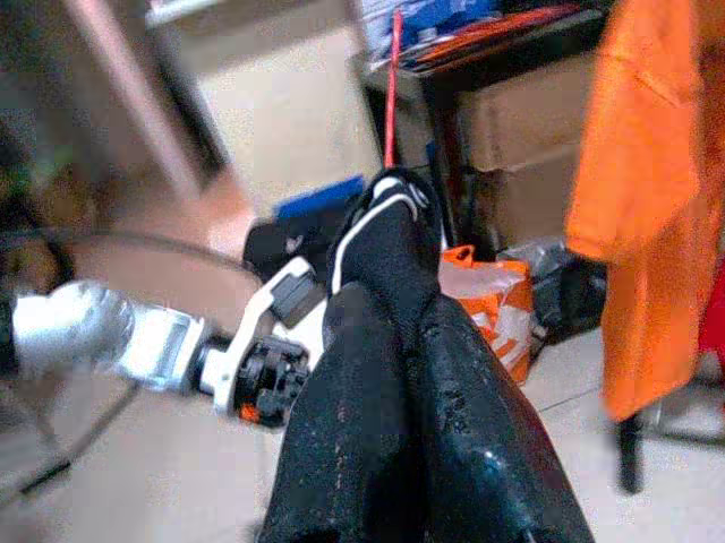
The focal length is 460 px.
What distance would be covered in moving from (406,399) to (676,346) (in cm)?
84.0

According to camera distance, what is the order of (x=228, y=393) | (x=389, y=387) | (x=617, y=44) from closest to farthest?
1. (x=389, y=387)
2. (x=228, y=393)
3. (x=617, y=44)

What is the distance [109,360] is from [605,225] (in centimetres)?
55.9

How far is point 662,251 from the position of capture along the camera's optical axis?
0.640m

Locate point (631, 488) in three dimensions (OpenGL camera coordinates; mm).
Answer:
(461, -373, -774)

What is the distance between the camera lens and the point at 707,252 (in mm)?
681

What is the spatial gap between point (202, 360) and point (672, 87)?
0.618 meters

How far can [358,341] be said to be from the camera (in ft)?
0.236

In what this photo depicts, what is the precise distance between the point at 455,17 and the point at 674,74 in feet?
2.209

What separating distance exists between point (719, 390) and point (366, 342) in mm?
1060

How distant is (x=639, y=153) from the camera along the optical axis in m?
0.549

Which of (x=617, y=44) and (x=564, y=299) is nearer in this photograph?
(x=617, y=44)

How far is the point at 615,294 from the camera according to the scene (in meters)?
0.673

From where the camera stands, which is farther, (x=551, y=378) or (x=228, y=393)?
(x=551, y=378)

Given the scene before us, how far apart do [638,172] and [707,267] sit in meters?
0.260

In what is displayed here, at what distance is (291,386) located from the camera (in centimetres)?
35.5

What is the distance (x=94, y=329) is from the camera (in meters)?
0.349

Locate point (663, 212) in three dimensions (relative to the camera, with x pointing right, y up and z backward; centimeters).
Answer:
(40.3, 7.5, -60.4)

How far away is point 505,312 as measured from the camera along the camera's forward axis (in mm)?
893

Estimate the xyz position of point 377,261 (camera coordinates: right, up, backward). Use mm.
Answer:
(4, 1, -102)

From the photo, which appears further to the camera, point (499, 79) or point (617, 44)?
point (499, 79)

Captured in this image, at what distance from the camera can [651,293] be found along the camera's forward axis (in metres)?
0.674

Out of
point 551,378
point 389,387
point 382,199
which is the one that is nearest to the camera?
point 389,387
